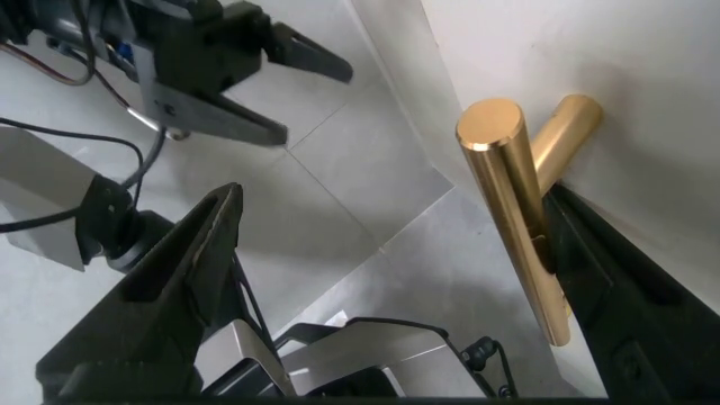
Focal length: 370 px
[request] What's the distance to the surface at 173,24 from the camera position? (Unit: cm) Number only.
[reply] 23.0
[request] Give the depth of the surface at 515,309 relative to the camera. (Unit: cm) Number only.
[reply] 70.0
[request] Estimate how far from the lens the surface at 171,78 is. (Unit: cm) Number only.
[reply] 23.4
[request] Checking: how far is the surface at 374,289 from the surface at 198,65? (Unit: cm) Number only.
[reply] 70.8
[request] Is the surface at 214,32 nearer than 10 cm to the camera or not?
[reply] No
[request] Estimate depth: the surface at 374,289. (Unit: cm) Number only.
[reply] 87.1
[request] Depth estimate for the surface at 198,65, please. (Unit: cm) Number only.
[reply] 24.8
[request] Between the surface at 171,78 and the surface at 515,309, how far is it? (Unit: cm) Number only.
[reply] 69.1
